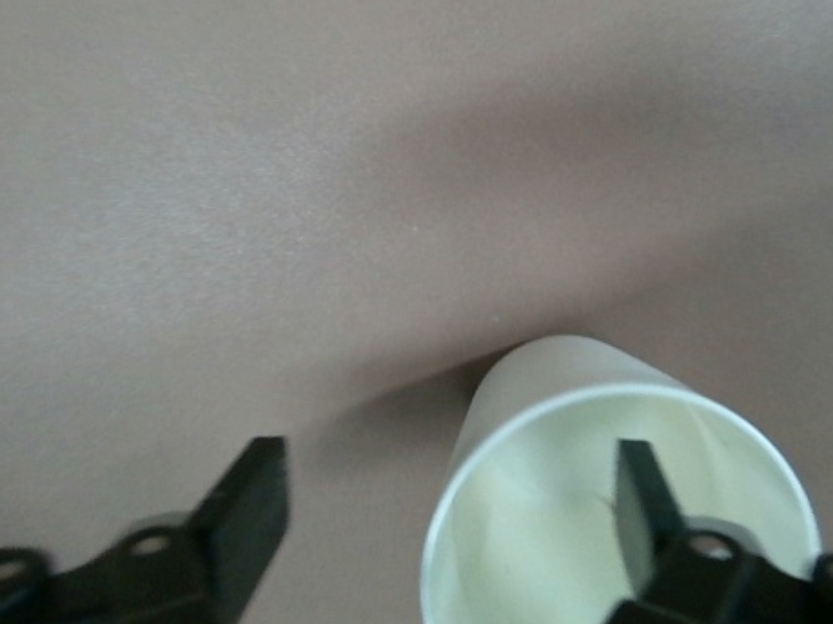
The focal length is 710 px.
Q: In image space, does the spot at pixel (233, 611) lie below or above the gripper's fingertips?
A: below
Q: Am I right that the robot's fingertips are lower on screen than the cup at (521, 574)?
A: no
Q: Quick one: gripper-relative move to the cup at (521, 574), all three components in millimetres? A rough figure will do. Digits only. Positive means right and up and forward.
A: +18, -32, +17
